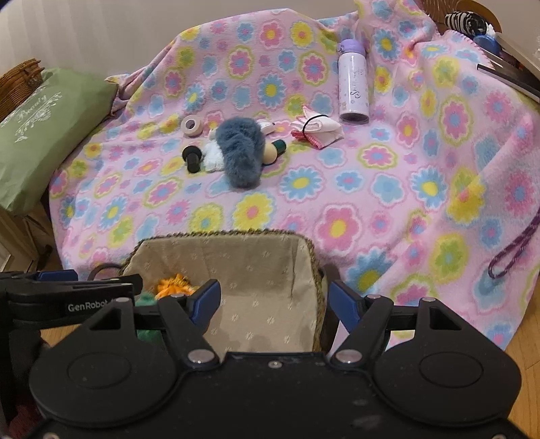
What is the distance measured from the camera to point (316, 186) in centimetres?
35.0

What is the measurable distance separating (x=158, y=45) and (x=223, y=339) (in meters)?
0.706

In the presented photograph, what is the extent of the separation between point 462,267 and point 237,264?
27.1 cm

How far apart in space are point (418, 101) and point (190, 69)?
507 millimetres

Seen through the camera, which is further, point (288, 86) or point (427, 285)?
point (288, 86)

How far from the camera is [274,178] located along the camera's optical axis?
0.378m

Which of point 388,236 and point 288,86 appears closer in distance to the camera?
point 388,236

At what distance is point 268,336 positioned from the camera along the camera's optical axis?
0.284m

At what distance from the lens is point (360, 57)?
43.0cm

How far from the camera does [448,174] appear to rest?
277 mm

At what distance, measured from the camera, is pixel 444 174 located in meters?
0.284

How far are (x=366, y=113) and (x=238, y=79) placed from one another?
11.45 inches

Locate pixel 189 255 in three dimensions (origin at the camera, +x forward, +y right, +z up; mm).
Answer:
(313, -113, -41)

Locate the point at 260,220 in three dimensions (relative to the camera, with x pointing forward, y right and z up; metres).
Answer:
(0.323, -0.021, 0.004)

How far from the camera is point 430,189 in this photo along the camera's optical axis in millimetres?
308

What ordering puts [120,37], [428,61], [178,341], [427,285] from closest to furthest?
[178,341], [427,285], [428,61], [120,37]

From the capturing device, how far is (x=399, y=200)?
0.995ft
